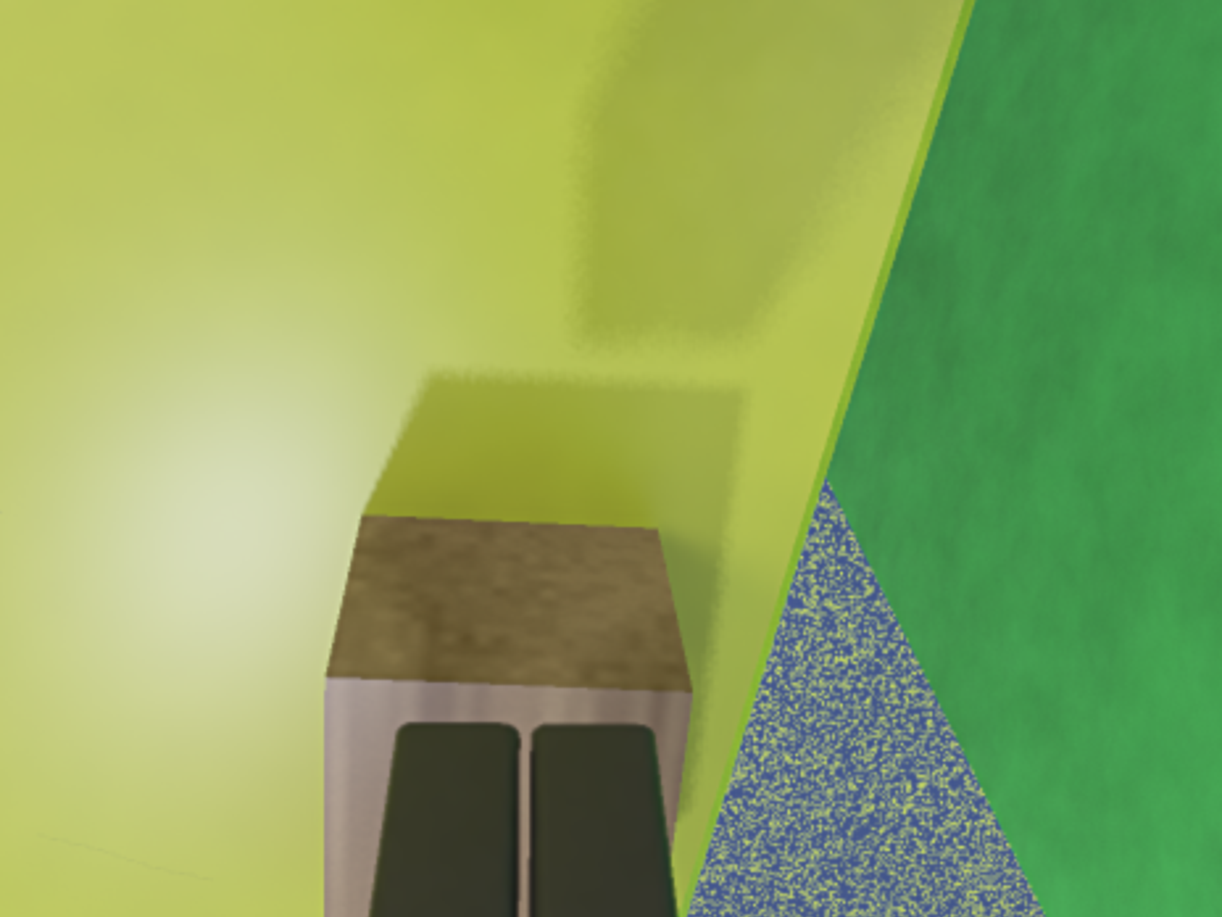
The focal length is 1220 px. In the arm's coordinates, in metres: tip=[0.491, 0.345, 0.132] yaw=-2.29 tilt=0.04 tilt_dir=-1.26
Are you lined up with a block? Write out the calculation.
Block: pixel (485, 657)
Going straight down, the gripper lands at: (519, 501)
Error right in the image ≈ -0.004 m
Error up in the image ≈ -0.003 m
Image right, in the arm's axes = (cos(yaw), sin(yaw)) = (cos(-2.29), sin(-2.29)) = (-0.659, -0.752)
Image up, in the arm's axes = (-sin(yaw), cos(yaw)) = (0.752, -0.659)
Move = error right * image right + error up * image up = -0.004 * (-0.659, -0.752) + (-0.003) * (0.752, -0.659) = (0.000, 0.005) m
Target = tip + move = (0.491, 0.345) + (0.000, 0.005) = (0.491, 0.350) m
Distance to move = sqrt(0.000^2 + 0.005^2) = 0.005 m
Lined up (within 0.02 m)? 0.005 < 0.02, so yes
